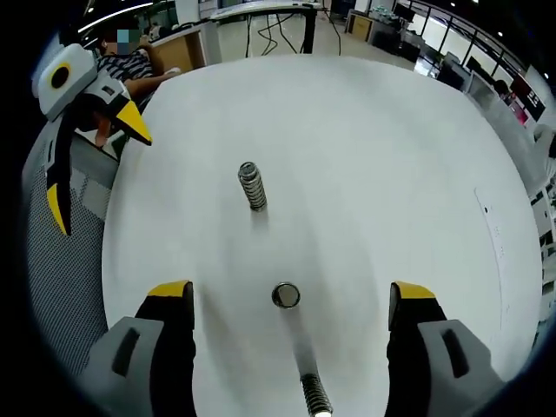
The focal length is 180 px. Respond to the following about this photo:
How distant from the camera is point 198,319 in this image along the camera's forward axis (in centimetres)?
12.4

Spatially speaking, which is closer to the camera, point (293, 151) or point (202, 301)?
point (202, 301)

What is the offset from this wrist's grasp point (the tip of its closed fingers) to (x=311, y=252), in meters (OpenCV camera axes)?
(0.019, -0.021, 0.028)

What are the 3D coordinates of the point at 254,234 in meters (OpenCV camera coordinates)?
(-0.027, 0.026, 0.160)

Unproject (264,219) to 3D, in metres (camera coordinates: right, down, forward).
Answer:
(-0.019, 0.013, 0.166)

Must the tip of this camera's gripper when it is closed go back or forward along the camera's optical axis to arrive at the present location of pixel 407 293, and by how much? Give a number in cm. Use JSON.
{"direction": "back", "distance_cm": 5.2}

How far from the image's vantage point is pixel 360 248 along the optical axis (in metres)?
0.154

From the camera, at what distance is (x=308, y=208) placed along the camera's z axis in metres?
0.171

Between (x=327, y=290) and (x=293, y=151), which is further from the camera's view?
(x=293, y=151)

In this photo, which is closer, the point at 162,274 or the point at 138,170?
the point at 162,274

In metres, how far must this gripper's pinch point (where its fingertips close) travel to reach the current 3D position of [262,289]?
0.027

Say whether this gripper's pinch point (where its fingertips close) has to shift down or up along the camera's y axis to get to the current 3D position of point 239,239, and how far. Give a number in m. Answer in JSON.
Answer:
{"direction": "up", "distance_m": 0.031}

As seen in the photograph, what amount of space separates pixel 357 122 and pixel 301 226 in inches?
6.84

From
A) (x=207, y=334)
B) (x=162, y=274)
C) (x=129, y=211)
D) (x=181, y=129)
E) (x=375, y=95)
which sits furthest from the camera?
(x=375, y=95)

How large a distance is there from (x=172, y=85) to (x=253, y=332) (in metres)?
0.480

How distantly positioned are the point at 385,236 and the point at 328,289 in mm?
75

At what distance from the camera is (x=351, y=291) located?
0.138 meters

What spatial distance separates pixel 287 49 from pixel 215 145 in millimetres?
2013

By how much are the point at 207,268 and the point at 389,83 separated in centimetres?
48.6

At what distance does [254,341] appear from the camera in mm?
119

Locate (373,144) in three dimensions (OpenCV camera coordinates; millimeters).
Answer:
(116, -79, 211)

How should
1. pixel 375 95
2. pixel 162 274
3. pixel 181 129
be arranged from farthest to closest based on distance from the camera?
pixel 375 95, pixel 181 129, pixel 162 274

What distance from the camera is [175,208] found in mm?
169

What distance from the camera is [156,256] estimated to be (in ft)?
0.479

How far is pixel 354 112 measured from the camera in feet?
0.787

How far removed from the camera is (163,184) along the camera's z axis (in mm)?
182
